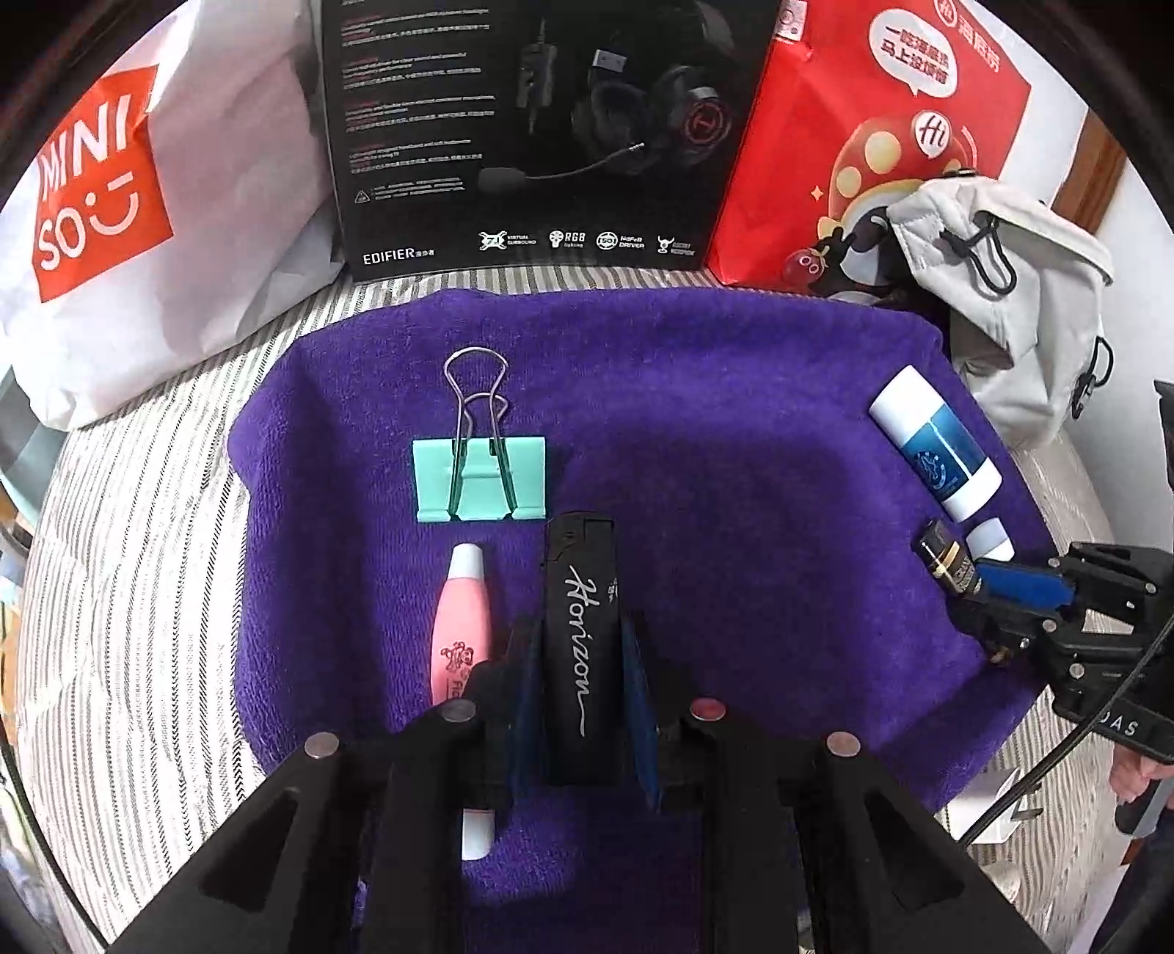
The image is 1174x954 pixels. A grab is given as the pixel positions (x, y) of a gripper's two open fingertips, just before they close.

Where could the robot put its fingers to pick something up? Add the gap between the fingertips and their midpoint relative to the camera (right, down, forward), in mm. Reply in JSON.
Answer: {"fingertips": [[378, 486], [586, 475]], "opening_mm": 70, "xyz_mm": [-32, -10, 145]}

